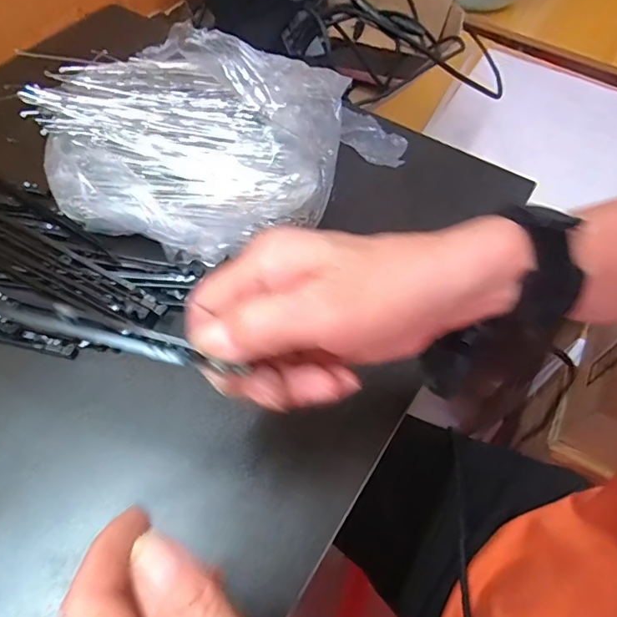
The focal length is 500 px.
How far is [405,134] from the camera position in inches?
18.67

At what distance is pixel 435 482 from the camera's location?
1.816 feet

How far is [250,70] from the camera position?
38.7cm

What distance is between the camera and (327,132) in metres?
0.418

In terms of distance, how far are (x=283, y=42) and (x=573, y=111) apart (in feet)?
2.171

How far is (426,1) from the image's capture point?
746mm

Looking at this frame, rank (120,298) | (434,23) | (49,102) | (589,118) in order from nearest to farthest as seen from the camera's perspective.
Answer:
1. (120,298)
2. (49,102)
3. (434,23)
4. (589,118)

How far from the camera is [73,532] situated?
267 millimetres

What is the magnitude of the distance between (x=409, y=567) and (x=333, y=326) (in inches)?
17.34

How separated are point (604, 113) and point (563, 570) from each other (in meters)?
0.921

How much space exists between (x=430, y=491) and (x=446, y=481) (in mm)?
21

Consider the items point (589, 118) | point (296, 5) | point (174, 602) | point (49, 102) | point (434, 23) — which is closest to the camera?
point (174, 602)

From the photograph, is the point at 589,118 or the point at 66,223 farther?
the point at 589,118

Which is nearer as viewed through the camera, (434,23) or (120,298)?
(120,298)

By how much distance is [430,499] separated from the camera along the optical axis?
0.550m

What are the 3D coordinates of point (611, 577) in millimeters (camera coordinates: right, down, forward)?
(184, 164, 310)

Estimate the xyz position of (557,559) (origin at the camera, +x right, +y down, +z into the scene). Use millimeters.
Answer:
(173, 176, 353)

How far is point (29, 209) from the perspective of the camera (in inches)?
14.80

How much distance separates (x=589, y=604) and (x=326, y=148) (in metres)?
0.361

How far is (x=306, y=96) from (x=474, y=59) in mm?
469

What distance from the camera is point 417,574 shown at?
526 mm

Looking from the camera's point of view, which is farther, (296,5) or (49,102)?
(296,5)

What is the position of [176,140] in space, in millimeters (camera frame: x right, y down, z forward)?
(-102, -129, 384)
